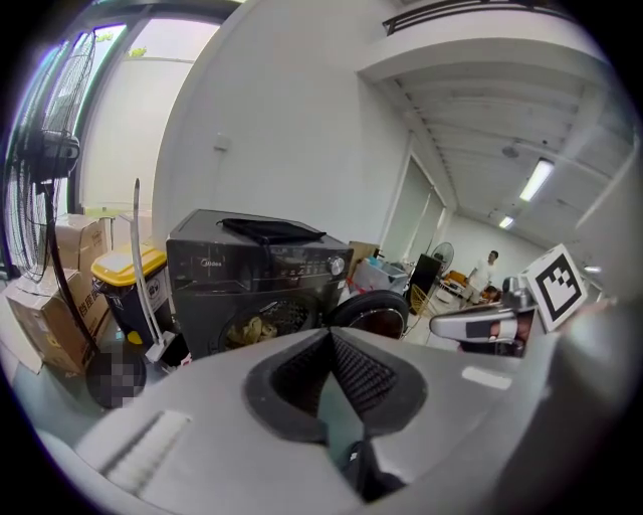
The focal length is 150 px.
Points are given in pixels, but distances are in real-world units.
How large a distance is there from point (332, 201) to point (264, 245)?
1.086m

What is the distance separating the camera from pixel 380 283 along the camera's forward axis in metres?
1.559

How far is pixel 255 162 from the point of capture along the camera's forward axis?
846 mm

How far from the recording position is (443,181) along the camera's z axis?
2748mm

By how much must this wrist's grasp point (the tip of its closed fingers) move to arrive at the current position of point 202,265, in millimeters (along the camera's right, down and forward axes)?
(-282, -34, 177)

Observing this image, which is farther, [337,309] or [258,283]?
[337,309]

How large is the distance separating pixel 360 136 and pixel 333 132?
330mm

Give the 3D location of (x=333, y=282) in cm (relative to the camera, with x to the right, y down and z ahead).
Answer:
(3.3, 9.9, 57.2)

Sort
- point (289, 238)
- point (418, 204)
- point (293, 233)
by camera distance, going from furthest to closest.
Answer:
point (418, 204), point (293, 233), point (289, 238)

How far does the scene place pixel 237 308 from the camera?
0.374 m

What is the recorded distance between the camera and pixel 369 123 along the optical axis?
1.184 meters

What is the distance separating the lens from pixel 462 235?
3822 mm

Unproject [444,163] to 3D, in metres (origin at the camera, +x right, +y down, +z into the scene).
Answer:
(2.369, -1.834, 2.239)

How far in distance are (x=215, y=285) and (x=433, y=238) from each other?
18.036 ft

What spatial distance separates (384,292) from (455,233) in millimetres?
5334

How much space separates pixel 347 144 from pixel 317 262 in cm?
123.9

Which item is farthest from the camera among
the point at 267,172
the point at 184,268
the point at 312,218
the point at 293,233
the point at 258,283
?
the point at 312,218

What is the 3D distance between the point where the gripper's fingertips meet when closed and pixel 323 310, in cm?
53.7

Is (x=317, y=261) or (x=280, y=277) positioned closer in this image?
(x=280, y=277)

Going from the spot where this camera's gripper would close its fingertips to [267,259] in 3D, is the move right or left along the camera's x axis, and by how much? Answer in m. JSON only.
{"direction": "left", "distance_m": 0.152}

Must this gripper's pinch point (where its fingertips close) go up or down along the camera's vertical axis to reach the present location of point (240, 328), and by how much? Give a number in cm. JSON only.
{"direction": "down", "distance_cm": 31.2}

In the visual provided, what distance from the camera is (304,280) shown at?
0.472 m

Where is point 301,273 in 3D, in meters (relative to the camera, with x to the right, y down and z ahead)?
(-0.068, 0.051, 0.453)

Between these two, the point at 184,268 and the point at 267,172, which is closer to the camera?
the point at 184,268

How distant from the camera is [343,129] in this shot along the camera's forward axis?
3.522ft

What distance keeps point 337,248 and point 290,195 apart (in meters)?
0.767

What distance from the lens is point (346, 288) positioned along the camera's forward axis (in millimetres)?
1318
